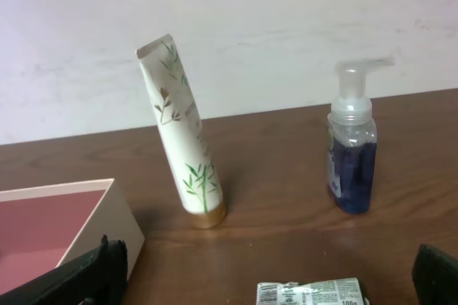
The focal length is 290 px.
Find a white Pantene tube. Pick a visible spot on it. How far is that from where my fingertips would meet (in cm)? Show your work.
Where the fingertips would meet: pixel (268, 266), depth ≈ 9.5 cm
White Pantene tube: pixel (173, 105), depth ≈ 26.9 cm
Forward = object depth - fingertip depth = 26.9 - 9.5 = 17.4 cm
Right of the fingertips ≈ -8.8 cm
Down from the fingertips ≈ -8.5 cm
Total distance = √(forward² + right² + down²) = √(17.4² + (-8.8)² + (-8.5)²) = 21.3 cm
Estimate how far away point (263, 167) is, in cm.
44.4
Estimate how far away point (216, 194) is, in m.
0.336
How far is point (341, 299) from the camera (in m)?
0.227
